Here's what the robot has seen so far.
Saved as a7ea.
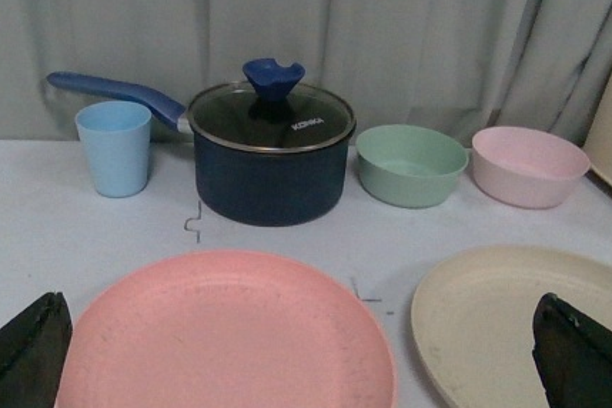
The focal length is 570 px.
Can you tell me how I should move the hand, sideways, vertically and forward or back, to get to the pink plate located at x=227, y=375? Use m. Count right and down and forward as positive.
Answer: [-0.016, +0.256, +0.204]
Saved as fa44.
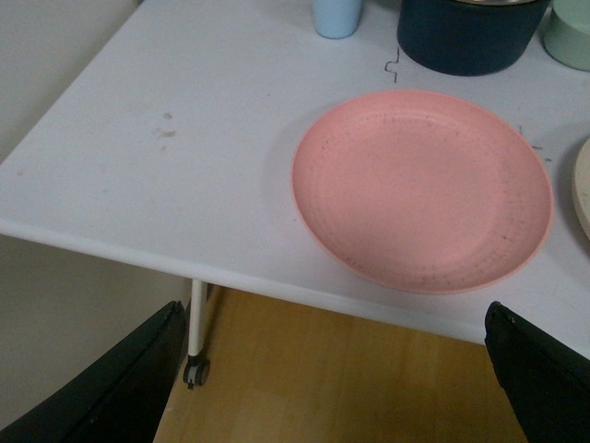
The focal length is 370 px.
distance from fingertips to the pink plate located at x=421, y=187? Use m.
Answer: 0.282
